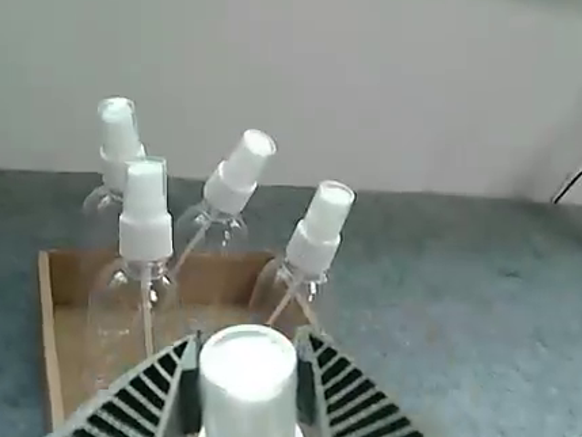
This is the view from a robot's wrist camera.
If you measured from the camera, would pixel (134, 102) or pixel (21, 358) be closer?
pixel (21, 358)

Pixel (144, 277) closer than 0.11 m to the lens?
no

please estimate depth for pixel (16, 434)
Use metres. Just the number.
0.282

